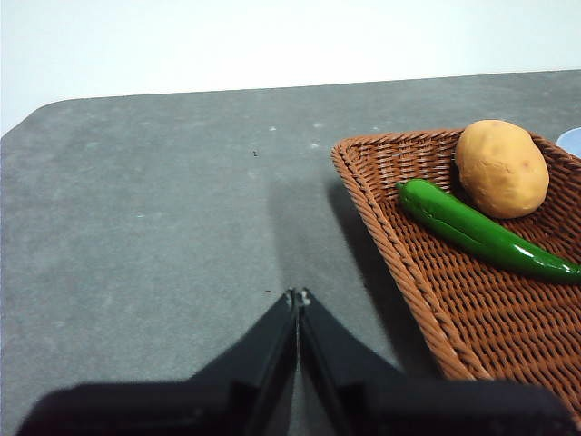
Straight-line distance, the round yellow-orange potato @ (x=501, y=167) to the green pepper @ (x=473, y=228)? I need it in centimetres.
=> 6.3 centimetres or so.
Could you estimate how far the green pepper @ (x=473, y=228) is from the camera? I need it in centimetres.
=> 30.6 centimetres.
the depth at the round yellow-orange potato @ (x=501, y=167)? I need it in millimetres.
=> That's 331 millimetres.
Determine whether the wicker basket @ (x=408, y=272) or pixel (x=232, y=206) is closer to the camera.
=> The wicker basket @ (x=408, y=272) is closer to the camera.
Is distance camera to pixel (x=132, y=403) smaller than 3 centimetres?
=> no
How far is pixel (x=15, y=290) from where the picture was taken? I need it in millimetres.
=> Roughly 313 millimetres.
